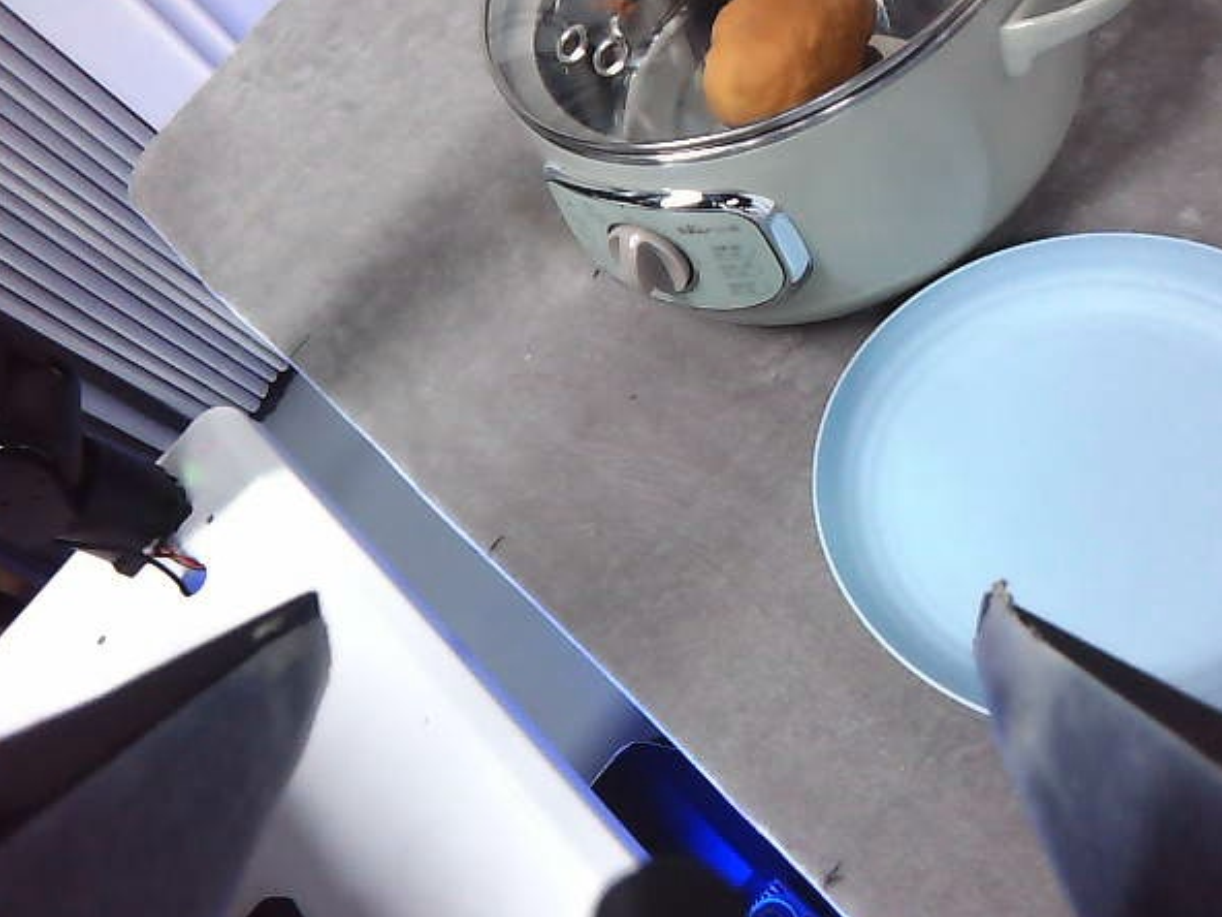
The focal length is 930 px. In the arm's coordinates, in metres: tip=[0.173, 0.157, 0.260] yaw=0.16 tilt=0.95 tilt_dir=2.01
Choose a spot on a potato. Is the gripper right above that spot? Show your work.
Potato: pixel (787, 38)
Spot straight below the gripper: (893, 840)
Gap right in the image ≈ 0.008 m (as if seen from straight overhead; perspective puts the point's pixel left of the landing spot)
Gap up in the image ≈ 0.292 m
Image right, in the arm's axes = (cos(yaw), sin(yaw)) = (cos(0.16), sin(0.16)) = (0.987, 0.159)
Image up, in the arm's axes = (-sin(yaw), cos(yaw)) = (-0.159, 0.987)
Move = gap right × image right + gap up × image up = 0.008 × (0.987, 0.159) + 0.292 × (-0.159, 0.987) = (-0.039, 0.289) m
Target = tip + move = (0.173, 0.157) + (-0.039, 0.289) = (0.134, 0.446) m
Distance to move = √((-0.039)² + 0.289²) = 0.292 m
Lined up (within 0.02 m)? 0.292 ≥ 0.02, so no
